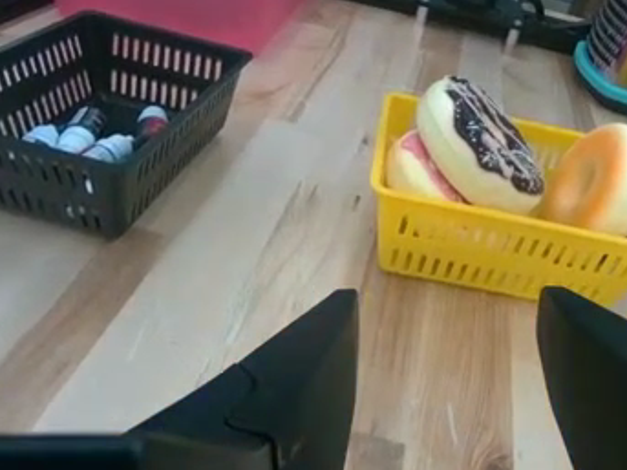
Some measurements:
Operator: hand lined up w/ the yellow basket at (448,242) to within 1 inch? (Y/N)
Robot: N
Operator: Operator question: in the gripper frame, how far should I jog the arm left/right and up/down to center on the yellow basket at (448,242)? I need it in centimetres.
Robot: The gripper should go 1.1 centimetres right and 5.7 centimetres down.
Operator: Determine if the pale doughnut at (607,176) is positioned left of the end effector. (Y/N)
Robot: N
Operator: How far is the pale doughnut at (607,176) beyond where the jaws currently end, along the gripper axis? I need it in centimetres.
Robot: 19.4 centimetres ahead.
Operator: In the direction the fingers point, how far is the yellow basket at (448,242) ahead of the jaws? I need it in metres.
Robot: 0.169 metres more.
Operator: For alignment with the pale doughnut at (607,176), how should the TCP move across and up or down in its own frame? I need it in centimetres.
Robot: In the gripper's own frame, pointing the fingers straight at the pale doughnut at (607,176) calls for a shift of 9.4 centimetres right and 3.1 centimetres down.
